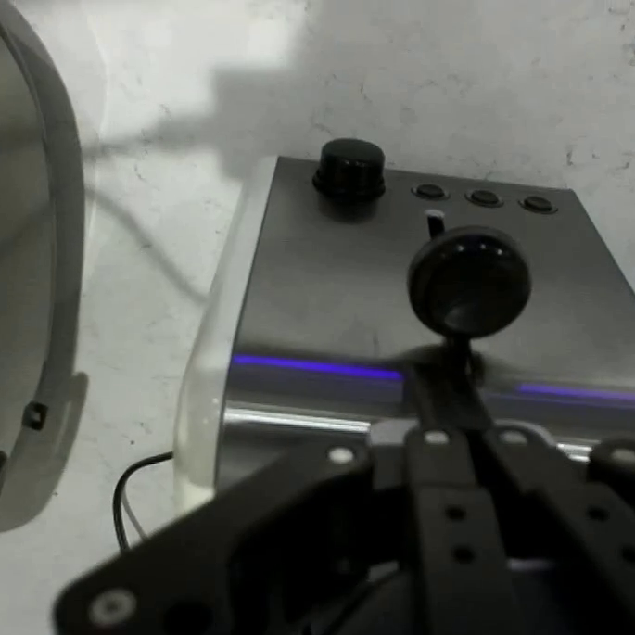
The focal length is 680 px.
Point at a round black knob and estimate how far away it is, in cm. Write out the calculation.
Position in the image: (347, 179)
Edges: (317, 170), (383, 170)
Size in the image = 383 - 317 = 66 px
True size: about 2.6 cm
Distance from the camera = focal length * true size / size in the image = 680 * 2.6 / 66 = 26.8 cm
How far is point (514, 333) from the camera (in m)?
0.21
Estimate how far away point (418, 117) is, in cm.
30.7
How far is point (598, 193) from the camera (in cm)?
32.5
